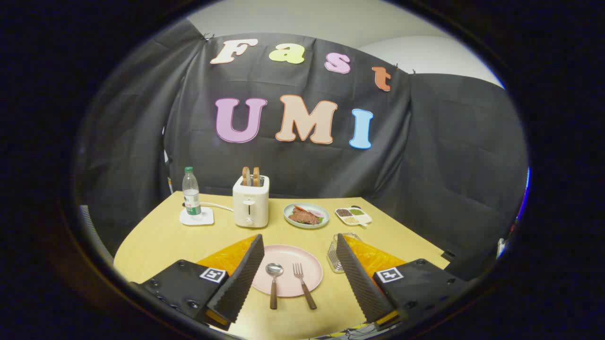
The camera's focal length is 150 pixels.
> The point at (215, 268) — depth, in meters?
0.065 m
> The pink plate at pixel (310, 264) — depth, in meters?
0.351 m
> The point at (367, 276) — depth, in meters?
0.070 m
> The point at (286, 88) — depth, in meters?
0.763 m
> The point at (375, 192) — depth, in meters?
1.111 m
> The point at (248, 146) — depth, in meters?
0.797 m
